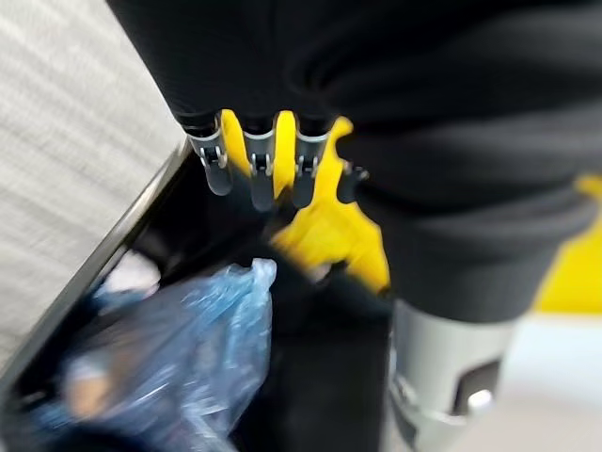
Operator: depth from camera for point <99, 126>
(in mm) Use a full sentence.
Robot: Point <99, 126> is at a depth of 584 mm.
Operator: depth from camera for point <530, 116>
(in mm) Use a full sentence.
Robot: Point <530, 116> is at a depth of 49 mm.
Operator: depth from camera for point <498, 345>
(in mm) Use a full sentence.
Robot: Point <498, 345> is at a depth of 82 mm.
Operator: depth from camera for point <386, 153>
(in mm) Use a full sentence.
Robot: Point <386, 153> is at a depth of 61 mm.
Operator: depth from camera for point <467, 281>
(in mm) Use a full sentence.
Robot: Point <467, 281> is at a depth of 68 mm.
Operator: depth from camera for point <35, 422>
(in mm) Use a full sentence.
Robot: Point <35, 422> is at a depth of 143 mm.
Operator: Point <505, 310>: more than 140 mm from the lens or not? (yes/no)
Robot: No.
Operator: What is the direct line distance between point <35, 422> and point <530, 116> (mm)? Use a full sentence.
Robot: Going straight from point <35, 422> to point <530, 116> covers 224 mm.
